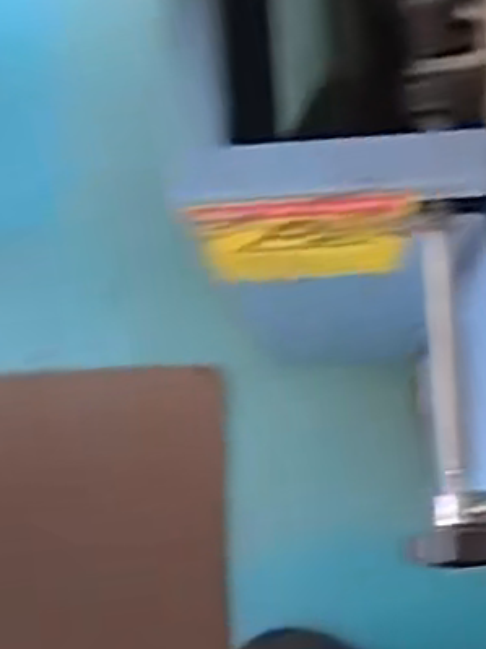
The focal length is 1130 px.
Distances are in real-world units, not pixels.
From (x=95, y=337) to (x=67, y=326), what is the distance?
0.135 feet

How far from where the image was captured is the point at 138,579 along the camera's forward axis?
3.982 ft

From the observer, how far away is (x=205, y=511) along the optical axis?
123.5cm

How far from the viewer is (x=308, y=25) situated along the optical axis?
119.1 cm

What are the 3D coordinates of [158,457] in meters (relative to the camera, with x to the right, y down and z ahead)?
(-0.093, 0.147, 1.245)

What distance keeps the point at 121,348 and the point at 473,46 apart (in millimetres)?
942

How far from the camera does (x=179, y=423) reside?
1252 mm

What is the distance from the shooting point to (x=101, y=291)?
1.45 metres

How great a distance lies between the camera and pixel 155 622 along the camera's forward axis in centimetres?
119.8

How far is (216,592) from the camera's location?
3.951ft

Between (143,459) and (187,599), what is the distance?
161 mm

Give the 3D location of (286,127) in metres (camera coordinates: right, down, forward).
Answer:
(0.047, -0.205, 1.224)

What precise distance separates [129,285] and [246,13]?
1.275 ft

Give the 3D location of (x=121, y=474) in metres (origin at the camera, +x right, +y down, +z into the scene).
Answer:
(-0.135, 0.166, 1.251)

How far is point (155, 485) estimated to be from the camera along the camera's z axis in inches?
48.85

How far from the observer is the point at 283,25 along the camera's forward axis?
3.893 feet
